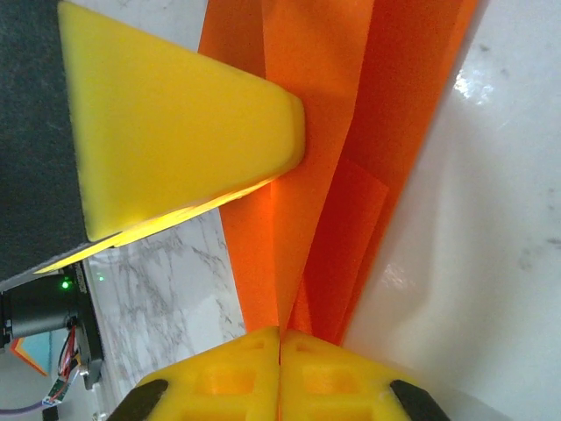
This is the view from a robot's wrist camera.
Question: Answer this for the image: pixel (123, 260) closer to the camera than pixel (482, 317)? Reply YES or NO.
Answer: NO

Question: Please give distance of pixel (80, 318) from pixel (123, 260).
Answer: 16.9 centimetres

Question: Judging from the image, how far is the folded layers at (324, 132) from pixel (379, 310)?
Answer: 4.1 centimetres

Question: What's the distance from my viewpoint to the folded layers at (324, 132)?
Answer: 7.0 centimetres

